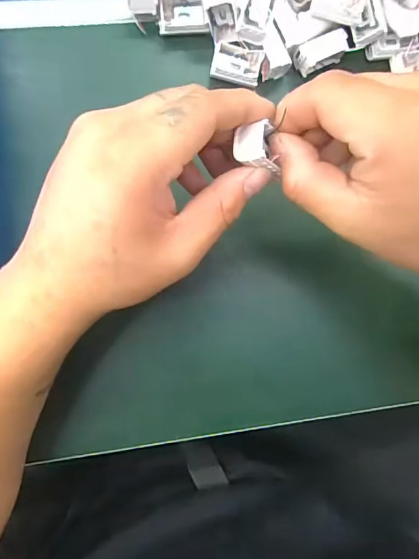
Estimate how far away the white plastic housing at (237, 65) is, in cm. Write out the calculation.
Endpoints: (212, 59), (260, 70)
True size ≈ 3.4 cm
Apparent size = √((260 - 212)² + (70 - 59)²) = 49 px
Focal length ≈ 420 px
Depth = focal length · true size / apparent size = 420 · 3.4 / 49 = 29.1 cm
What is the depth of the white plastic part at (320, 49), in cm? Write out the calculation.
Endpoints: (293, 63), (347, 39)
True size ≈ 4.3 cm
Apparent size = √((347 - 293)² + (63 - 39)²) = 59 px
Depth = focal length · true size / apparent size = 420 · 4.3 / 59 = 30.6 cm
